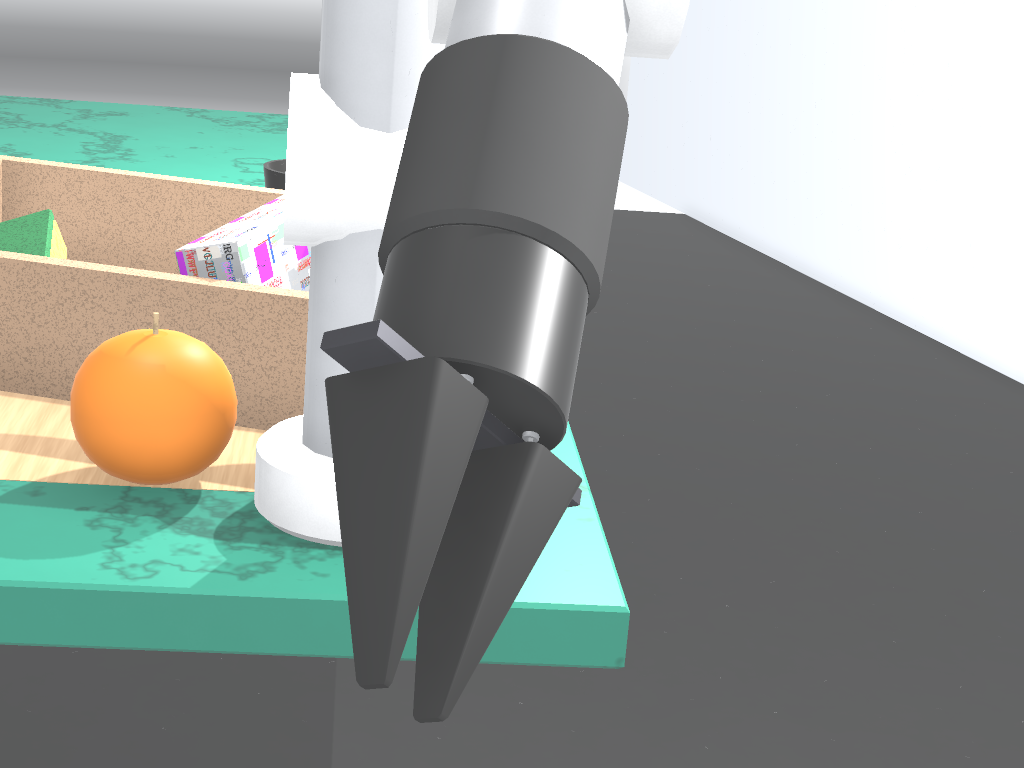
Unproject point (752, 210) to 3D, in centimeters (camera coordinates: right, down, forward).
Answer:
(69.0, -49.8, 514.3)

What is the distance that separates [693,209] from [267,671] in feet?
11.059

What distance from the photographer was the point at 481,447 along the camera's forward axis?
524 mm

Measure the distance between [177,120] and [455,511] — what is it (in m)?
1.424

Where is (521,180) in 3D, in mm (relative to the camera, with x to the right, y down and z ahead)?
(3, -59, 522)

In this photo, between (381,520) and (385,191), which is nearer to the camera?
(381,520)

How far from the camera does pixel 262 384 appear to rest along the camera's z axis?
3.101ft

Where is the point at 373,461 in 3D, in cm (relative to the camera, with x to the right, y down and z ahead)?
(-3.8, 2.1, 48.5)

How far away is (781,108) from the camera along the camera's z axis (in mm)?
4969

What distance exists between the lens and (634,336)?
4125 millimetres

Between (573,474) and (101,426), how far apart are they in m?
0.365

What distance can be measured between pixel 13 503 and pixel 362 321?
0.612ft

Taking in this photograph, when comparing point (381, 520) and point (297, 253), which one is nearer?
point (381, 520)

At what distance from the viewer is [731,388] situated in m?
3.788

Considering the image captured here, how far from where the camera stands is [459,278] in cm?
50.8

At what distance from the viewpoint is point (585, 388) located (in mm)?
3704

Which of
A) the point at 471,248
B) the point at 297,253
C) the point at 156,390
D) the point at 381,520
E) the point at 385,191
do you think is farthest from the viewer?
the point at 297,253

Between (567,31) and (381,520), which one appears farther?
(567,31)

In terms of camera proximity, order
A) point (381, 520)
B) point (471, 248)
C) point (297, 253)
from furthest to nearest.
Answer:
point (297, 253) > point (471, 248) > point (381, 520)

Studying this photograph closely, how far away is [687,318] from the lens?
14.177ft

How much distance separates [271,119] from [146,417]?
1142 mm

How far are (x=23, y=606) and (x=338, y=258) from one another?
20.0 cm

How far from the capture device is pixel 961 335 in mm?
4212
